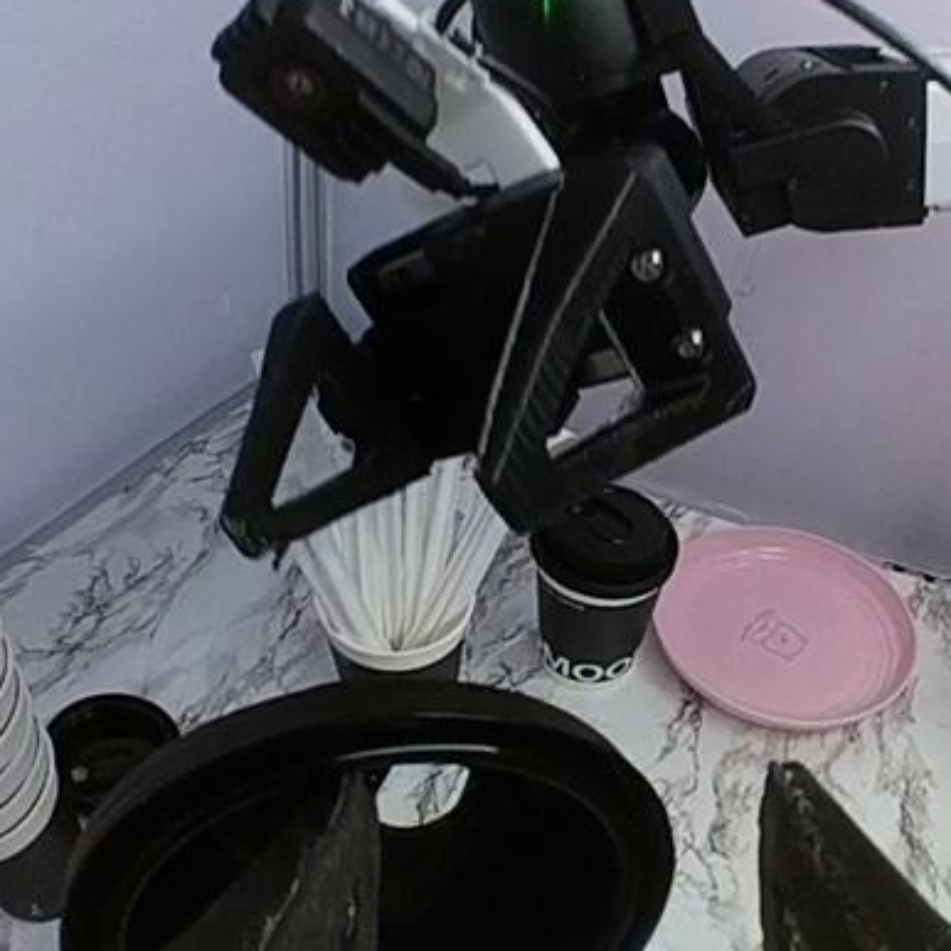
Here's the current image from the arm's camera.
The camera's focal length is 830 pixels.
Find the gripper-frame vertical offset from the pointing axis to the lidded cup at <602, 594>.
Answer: 8.6 inches down
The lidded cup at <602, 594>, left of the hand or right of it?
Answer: right
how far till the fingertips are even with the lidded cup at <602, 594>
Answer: 12.1 inches
